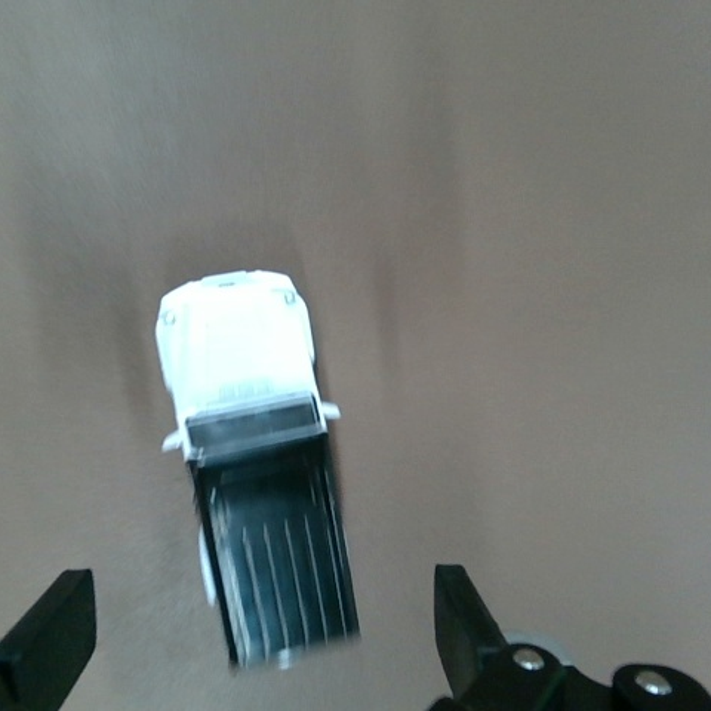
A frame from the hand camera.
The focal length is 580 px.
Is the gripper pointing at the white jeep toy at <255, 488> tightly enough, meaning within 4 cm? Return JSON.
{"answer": true}
